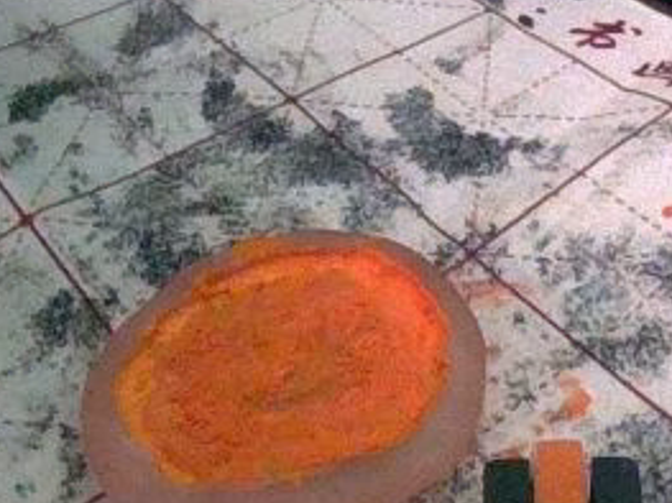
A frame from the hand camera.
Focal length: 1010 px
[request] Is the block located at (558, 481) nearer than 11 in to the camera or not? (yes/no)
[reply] Yes
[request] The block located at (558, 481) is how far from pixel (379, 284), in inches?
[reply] 5.3 in
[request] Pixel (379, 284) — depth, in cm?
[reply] 29.0 cm
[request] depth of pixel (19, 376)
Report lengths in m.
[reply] 0.298 m
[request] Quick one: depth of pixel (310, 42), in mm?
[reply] 397 mm
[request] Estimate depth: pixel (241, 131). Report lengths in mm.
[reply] 362 mm
